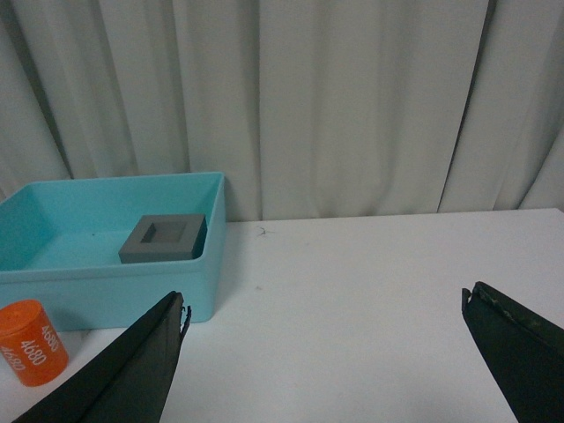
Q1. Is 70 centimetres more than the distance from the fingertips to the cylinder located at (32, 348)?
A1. Yes

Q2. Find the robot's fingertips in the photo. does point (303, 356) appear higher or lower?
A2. Lower

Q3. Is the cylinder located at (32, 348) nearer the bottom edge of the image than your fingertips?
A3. Yes

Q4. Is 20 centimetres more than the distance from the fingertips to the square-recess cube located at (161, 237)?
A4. No

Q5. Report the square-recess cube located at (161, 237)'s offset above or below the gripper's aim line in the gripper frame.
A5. Down 18.7 centimetres

